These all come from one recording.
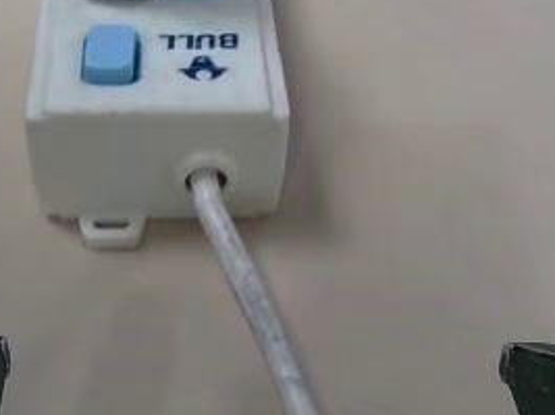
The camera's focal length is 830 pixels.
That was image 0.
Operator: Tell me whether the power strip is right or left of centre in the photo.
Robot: left
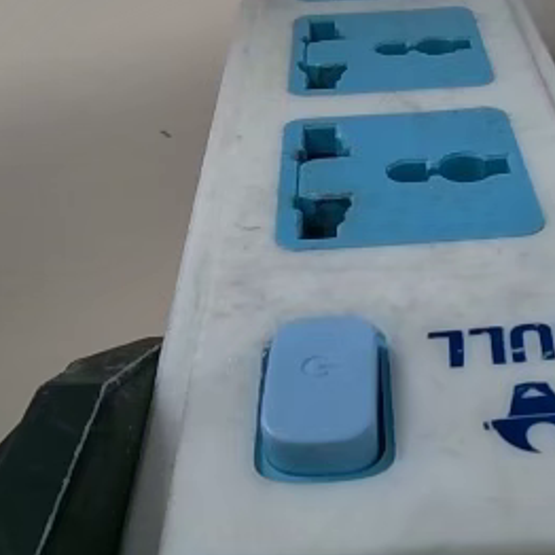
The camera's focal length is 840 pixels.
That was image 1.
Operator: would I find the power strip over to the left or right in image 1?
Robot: right
